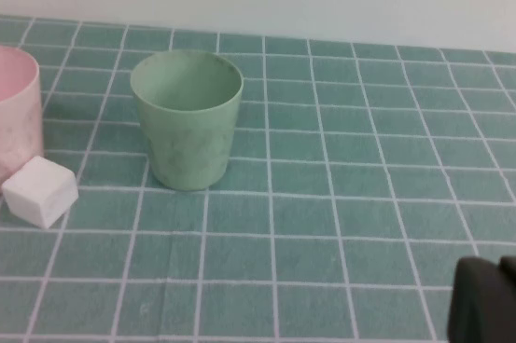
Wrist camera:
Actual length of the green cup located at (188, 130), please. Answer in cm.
10.7 cm
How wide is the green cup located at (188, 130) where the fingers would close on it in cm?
6.7 cm
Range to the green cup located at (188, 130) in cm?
37.8 cm
